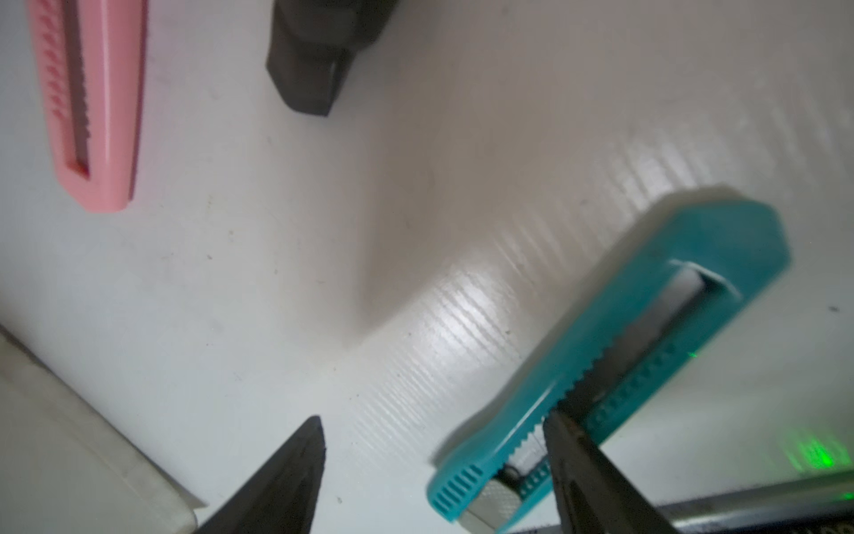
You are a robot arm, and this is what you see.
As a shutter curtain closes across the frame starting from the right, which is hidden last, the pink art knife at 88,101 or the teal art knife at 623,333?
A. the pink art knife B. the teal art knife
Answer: A.
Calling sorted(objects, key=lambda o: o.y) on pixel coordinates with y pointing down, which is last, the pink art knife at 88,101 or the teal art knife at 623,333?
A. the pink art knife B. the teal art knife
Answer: B.
